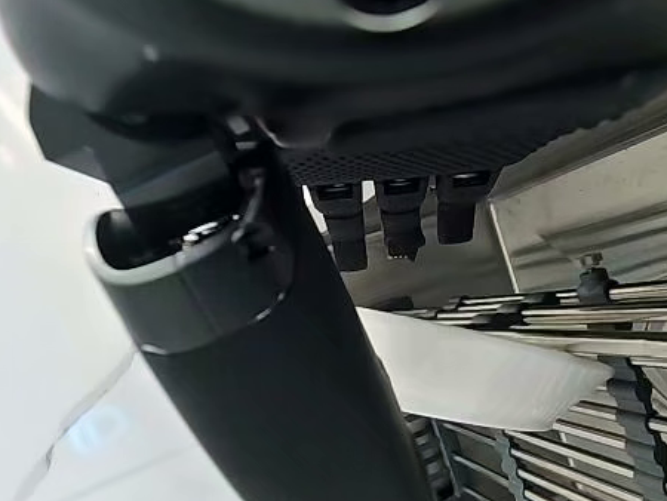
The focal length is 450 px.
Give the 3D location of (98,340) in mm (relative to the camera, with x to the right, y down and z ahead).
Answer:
(-226, 87, 429)

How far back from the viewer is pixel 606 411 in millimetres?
205

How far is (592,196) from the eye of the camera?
32.2 centimetres

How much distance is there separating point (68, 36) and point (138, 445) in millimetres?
463

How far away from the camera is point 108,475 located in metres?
0.41

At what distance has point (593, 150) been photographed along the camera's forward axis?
12.35 inches

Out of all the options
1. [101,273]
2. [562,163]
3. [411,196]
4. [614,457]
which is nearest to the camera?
[101,273]

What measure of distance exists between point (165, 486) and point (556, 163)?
1.497 feet

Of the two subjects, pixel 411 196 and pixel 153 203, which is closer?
pixel 153 203

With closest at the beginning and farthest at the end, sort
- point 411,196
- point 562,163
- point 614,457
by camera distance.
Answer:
point 411,196 → point 614,457 → point 562,163

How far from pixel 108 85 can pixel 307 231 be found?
2.9 centimetres

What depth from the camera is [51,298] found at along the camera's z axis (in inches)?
16.66

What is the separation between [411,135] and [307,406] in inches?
1.61

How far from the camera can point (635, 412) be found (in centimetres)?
18.4

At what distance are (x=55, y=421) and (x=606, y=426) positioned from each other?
449 mm

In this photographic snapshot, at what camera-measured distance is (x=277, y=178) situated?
6.4 cm

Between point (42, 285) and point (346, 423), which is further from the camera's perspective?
point (42, 285)

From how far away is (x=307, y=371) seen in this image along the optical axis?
0.204 feet

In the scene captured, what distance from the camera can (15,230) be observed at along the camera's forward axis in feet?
1.39

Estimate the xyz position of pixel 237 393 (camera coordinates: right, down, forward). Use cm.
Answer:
(-1.3, 2.0, 6.1)

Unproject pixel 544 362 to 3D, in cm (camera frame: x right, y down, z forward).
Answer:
(6.7, 3.6, 13.8)

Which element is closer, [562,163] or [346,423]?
[346,423]
